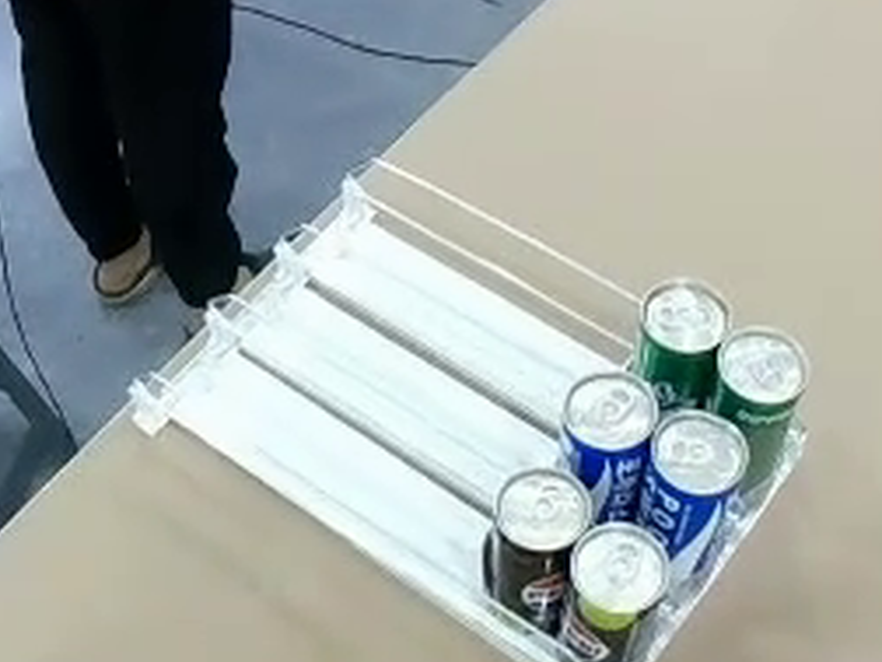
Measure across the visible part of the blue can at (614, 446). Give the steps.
Actual size ≈ 4.7 cm
Opposite edges: (561, 446), (649, 446)
Size in the image = 649 - 561 = 88 px
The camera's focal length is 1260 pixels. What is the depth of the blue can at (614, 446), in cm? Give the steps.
Depth = focal length * actual size / size in the image = 1260 * 4.7 / 88 = 67.3 cm
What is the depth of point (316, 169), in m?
2.154
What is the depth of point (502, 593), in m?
0.707
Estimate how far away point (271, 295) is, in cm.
89.7
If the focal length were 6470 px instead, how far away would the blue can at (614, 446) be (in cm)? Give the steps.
Depth = focal length * actual size / size in the image = 6470 * 4.7 / 88 = 345.6 cm
